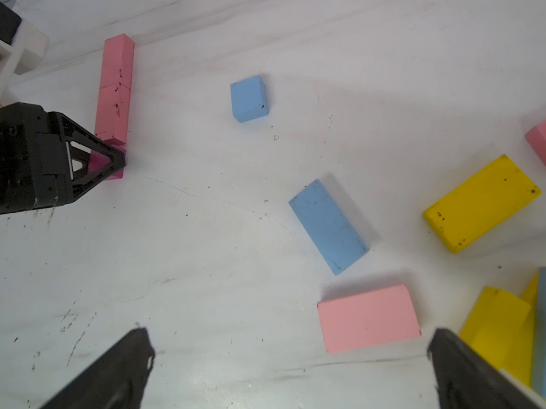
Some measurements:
**If a robot asked for the item further right, in the camera's view, chose wrongly, which did it take, the blue block located at (341, 246) or the yellow oblong brick located at (499, 190)?**
the blue block

**A guess about which side of the blue block located at (341, 246) the small blue cube located at (249, 104) is on turned out incorrect. Which side was guessed, left or right?**
right

**Hit the pink block located at (372, 318) from its left side, as seen in the image: would it move toward the picture's middle?**
no

**If the yellow oblong brick located at (499, 190) is the target, is a rightward correction in the camera view the wrong move?**
no

